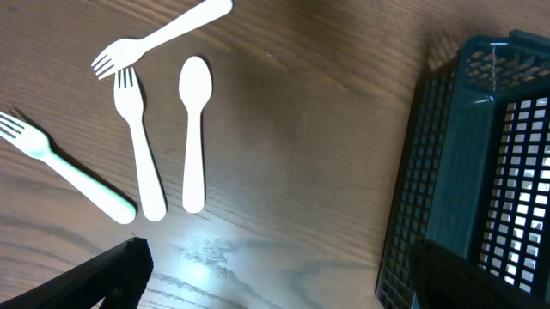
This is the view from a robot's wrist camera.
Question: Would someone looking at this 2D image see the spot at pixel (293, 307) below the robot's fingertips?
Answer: Yes.

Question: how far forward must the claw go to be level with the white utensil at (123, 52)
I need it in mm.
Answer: About 234 mm.

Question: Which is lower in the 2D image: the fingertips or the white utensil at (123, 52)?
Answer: The fingertips.

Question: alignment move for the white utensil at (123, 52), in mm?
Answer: Left: 159 mm / up: 41 mm.

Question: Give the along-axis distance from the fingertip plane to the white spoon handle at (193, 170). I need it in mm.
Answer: About 189 mm.

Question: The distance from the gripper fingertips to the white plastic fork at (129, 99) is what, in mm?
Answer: About 261 mm.

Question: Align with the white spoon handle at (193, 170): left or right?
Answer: Left.

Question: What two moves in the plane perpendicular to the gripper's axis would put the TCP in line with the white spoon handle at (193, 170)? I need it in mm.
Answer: Left: 88 mm / down: 73 mm.

